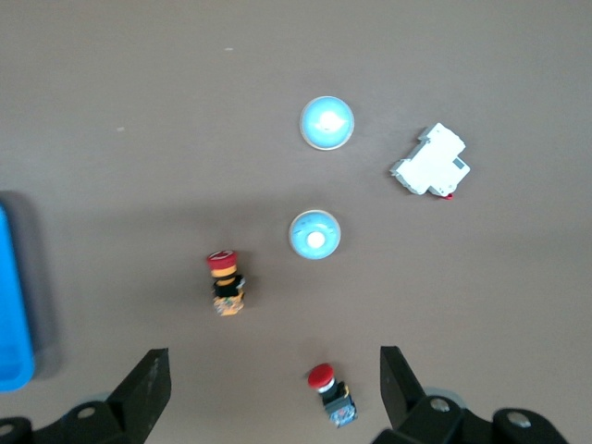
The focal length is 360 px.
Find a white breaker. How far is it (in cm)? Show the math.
Position in the image: (431, 162)
Edges: (412, 193), (459, 138)
Apparent size = sqrt((459 - 412)^2 + (193 - 138)^2) = 72 px
Actual size: about 8.1 cm
Distance from the camera = focal length * actual size / apparent size = 360 * 8.1 / 72 = 40.5 cm
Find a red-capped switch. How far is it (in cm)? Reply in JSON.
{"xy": [227, 283], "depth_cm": 45.2}
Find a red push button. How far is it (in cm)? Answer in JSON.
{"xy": [327, 394], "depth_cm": 47.4}
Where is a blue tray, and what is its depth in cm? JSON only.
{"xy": [10, 304], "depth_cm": 45.0}
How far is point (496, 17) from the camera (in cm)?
42.2
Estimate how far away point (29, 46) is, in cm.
43.2
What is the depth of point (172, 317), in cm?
48.6
